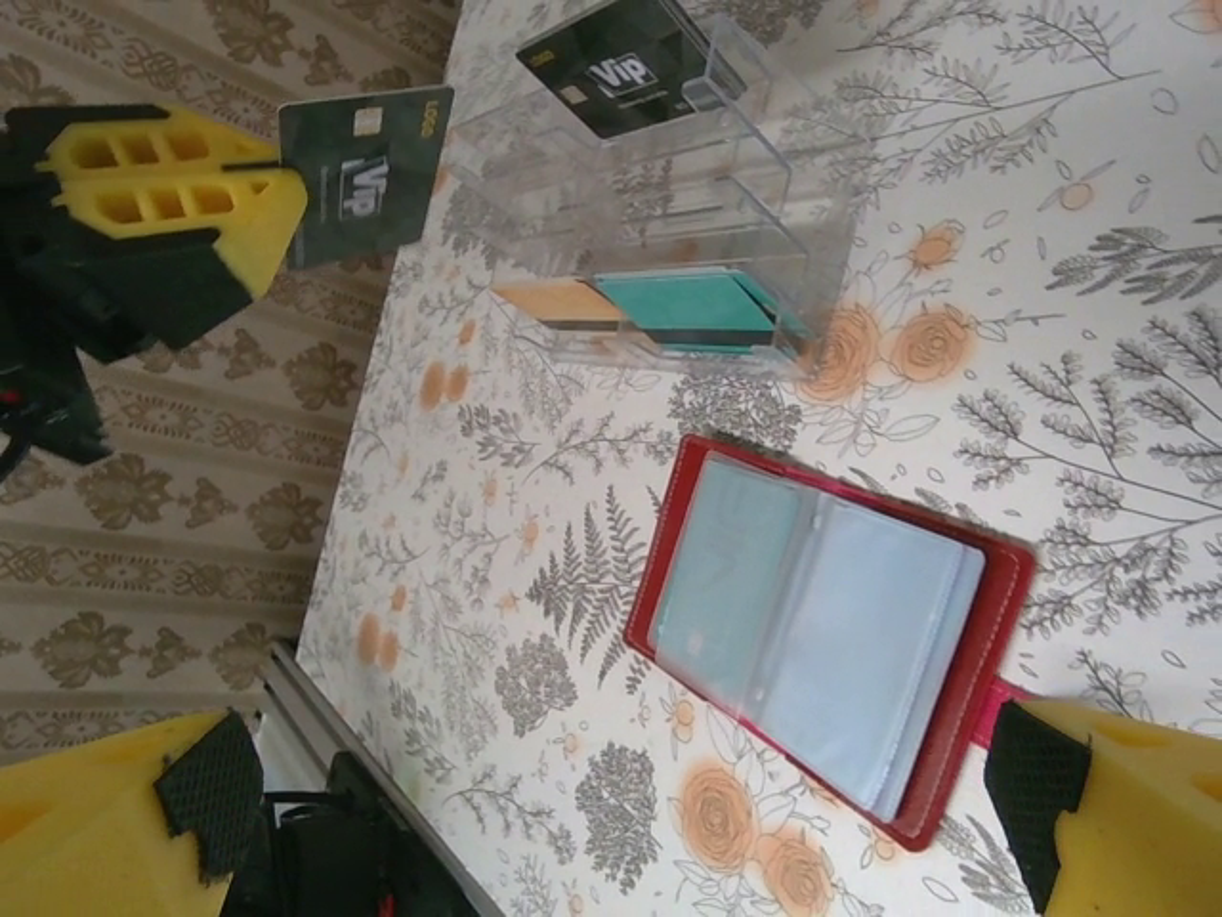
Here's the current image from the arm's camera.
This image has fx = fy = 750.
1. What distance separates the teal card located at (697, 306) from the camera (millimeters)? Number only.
316
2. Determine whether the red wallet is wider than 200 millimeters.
No
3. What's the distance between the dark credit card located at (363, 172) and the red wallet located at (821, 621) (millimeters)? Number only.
221
